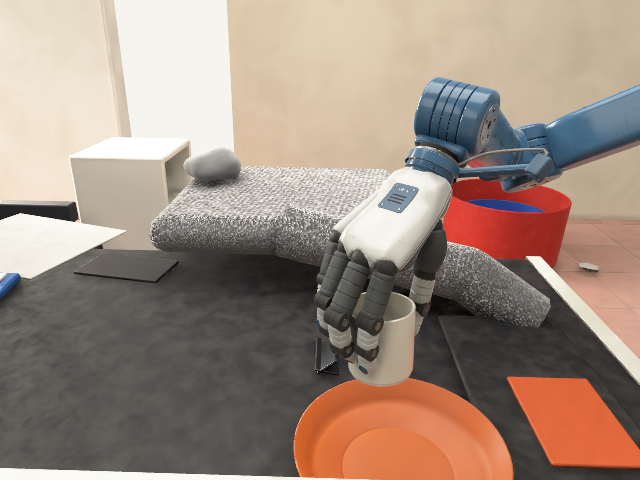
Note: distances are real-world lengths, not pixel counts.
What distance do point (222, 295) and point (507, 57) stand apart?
3244 millimetres

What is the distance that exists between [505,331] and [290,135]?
3057 millimetres

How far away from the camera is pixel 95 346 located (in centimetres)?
91.3

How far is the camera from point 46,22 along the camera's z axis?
10.585ft

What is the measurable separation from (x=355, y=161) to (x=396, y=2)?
45.70 inches

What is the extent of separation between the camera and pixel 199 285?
1.145 meters

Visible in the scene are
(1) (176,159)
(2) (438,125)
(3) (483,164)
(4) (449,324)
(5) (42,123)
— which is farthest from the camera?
(5) (42,123)

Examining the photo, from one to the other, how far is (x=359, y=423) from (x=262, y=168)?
3.113 feet

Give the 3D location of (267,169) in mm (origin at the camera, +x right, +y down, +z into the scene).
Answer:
(-161, -216, 1489)

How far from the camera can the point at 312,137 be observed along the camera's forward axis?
378.4 centimetres

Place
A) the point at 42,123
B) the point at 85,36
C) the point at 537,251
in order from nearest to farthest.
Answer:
the point at 537,251 → the point at 85,36 → the point at 42,123

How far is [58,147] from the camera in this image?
11.627 ft

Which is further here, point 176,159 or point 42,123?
point 42,123

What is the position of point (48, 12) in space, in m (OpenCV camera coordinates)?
(-1.787, -1.498, 3.203)

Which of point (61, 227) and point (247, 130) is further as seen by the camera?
point (247, 130)

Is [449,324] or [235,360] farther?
[449,324]

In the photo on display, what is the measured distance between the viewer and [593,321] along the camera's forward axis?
3.335 feet

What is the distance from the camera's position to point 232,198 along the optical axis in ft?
3.980

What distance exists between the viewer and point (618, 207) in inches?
155.28

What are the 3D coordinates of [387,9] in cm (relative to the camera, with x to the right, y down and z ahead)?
(47.6, -162.6, 343.2)

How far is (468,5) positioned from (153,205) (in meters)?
2.649

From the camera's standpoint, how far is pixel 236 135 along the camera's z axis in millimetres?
3791

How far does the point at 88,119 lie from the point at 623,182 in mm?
4098
